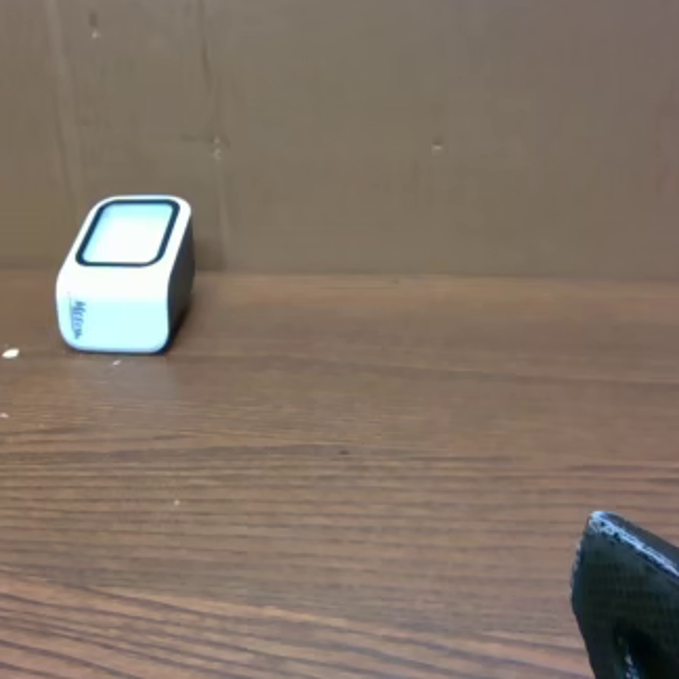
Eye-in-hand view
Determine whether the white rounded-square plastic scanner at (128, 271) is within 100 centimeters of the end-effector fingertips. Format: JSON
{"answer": true}
